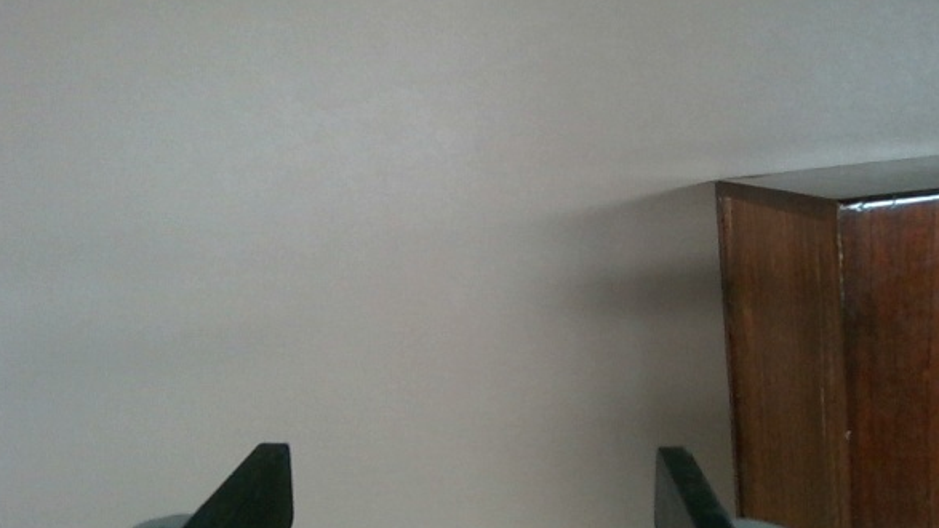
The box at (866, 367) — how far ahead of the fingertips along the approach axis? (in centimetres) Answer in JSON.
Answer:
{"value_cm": 12.7}
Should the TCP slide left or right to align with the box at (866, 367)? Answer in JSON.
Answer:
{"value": "right"}
